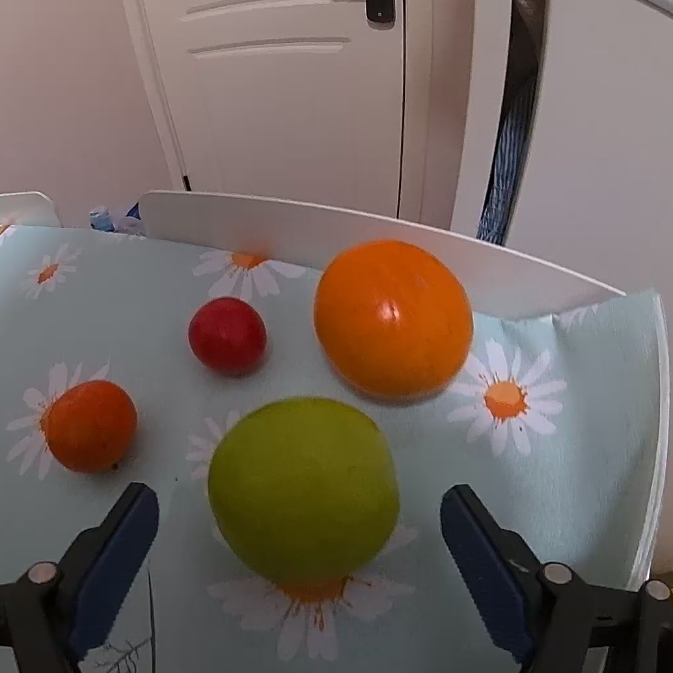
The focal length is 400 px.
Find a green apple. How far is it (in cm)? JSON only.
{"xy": [304, 498], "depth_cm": 8.9}
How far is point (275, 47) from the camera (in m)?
0.76
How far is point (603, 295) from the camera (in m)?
0.13
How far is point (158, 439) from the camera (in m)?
0.15
